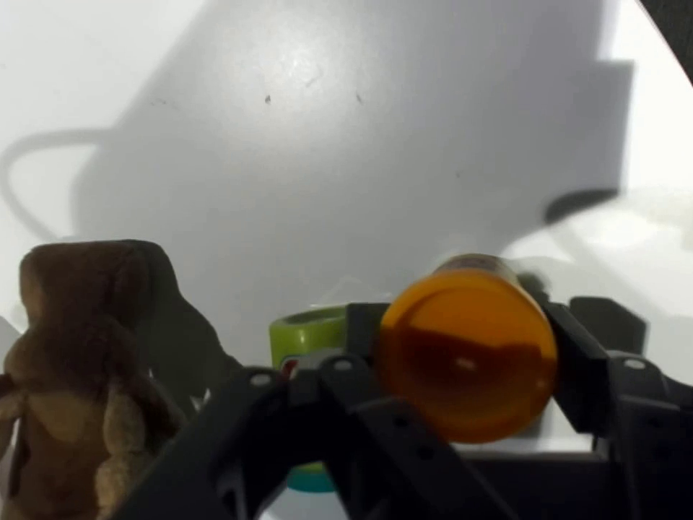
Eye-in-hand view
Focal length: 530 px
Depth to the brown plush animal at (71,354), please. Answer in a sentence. The estimated depth of the brown plush animal at (71,354) from the camera is 7.8 in.
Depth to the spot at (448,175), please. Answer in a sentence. The estimated depth of the spot at (448,175) from the camera is 7.5 in.
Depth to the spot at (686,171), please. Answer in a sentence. The estimated depth of the spot at (686,171) from the camera is 6.7 in.
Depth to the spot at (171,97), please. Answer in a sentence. The estimated depth of the spot at (171,97) from the camera is 8.5 in.
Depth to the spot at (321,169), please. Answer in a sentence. The estimated depth of the spot at (321,169) from the camera is 8.1 in.
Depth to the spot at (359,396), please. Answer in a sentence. The estimated depth of the spot at (359,396) from the camera is 4.3 in.
